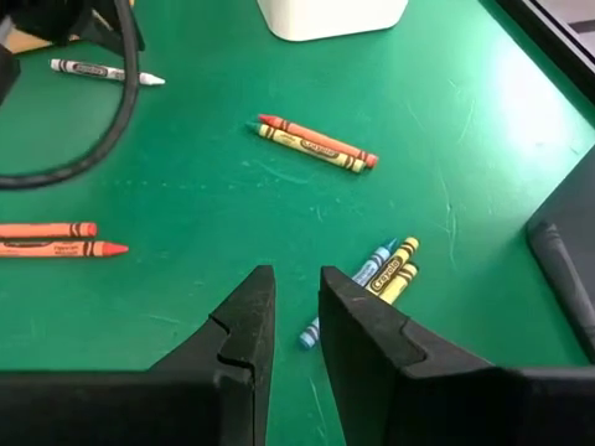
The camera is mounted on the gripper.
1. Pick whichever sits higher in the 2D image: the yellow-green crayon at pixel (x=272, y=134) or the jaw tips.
The yellow-green crayon at pixel (x=272, y=134).
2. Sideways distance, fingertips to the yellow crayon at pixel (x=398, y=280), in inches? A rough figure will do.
Right: 3 in.
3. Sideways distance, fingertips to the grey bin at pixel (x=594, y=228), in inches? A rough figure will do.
Right: 6 in.
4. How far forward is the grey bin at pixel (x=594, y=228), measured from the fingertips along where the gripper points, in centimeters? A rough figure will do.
10 cm.
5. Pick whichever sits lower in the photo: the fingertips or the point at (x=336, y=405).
The point at (x=336, y=405).
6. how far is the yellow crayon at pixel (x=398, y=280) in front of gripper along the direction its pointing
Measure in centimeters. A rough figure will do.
11 cm.
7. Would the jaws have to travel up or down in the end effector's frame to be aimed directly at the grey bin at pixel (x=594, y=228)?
Down.
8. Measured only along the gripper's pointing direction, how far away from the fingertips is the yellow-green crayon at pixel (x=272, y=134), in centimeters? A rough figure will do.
20 cm.
